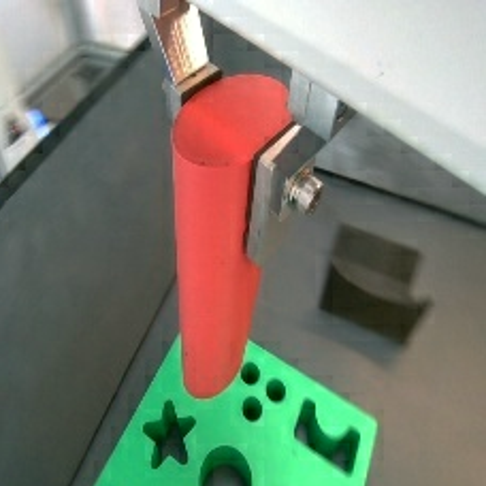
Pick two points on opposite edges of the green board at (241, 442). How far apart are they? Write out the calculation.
True size ≈ 26.3 cm
Edges: (120, 442), (374, 442)
Size in pixels = 374 − 120 = 254 px
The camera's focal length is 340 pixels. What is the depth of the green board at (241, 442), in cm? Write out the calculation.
Distance from the camera = focal length × true size ÷ size in pixels = 340 × 26.3 ÷ 254 = 35.2 cm
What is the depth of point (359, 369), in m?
0.432
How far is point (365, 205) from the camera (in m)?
0.576
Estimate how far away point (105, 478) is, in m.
0.334
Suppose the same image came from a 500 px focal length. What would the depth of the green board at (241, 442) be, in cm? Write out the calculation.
Distance from the camera = focal length × true size ÷ size in pixels = 500 × 26.3 ÷ 254 = 51.8 cm
